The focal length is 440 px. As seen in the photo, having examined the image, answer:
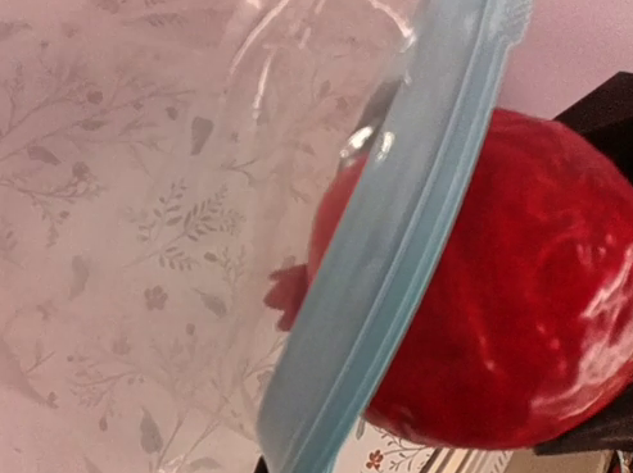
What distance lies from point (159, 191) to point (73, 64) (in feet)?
0.356

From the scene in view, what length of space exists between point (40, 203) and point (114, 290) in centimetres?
7.0

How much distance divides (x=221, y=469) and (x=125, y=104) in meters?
0.254

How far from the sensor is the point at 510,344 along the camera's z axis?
56mm

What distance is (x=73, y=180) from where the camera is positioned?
23.7 centimetres

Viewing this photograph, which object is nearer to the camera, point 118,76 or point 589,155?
point 589,155

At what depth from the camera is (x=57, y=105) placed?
237 mm

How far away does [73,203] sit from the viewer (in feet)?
0.771

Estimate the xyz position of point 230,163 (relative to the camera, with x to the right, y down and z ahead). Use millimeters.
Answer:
(-62, -53, 308)

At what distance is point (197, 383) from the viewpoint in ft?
0.855

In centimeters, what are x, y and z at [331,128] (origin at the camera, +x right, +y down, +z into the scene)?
(1.4, -9.4, 37.6)

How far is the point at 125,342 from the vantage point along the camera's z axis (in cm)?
23.8

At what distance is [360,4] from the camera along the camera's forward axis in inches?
17.59

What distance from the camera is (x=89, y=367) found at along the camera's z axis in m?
0.222

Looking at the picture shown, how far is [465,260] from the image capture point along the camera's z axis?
59 mm

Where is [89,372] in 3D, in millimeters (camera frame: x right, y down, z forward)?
(-131, 79, 221)

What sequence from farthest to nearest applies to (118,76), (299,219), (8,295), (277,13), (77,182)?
(277,13) → (299,219) → (118,76) → (77,182) → (8,295)

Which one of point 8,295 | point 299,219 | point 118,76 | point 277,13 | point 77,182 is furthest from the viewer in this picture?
point 277,13

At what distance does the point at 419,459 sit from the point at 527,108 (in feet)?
1.731

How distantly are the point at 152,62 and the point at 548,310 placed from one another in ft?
1.004

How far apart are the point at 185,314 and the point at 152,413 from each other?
0.067 meters

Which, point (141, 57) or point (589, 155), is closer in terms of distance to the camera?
point (589, 155)

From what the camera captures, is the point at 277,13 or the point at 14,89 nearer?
the point at 14,89
